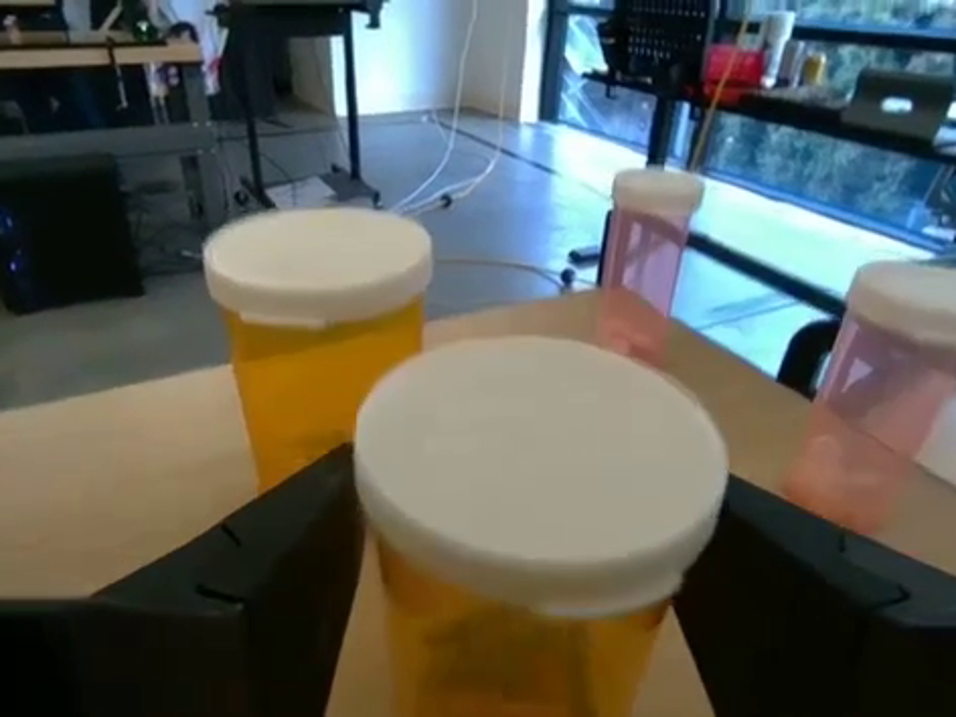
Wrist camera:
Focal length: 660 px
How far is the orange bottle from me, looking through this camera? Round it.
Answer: About 7 centimeters.
